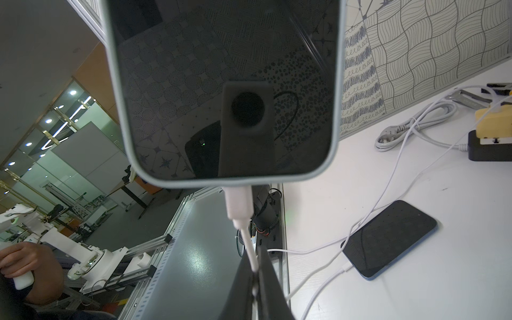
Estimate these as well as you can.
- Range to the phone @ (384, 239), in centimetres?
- About 31.4 cm.
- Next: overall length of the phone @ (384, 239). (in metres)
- About 0.147 m.
